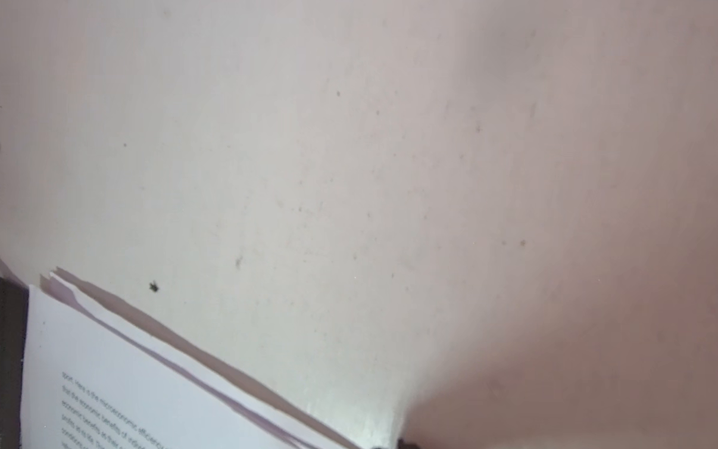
So is the point at x=130, y=274 further from the camera than 40 centimeters, would you say? (yes/no)

no

For this image, determine the depth of the point at x=77, y=282. Answer in cm. Leave out the unit.

18.7

How much farther than the point at x=190, y=147 is the point at x=100, y=395 from the camera (cm)? Leave out the unit.

4.1

Which one is less deep in the scene, the point at x=584, y=5 or the point at x=161, y=100?

point at x=584, y=5

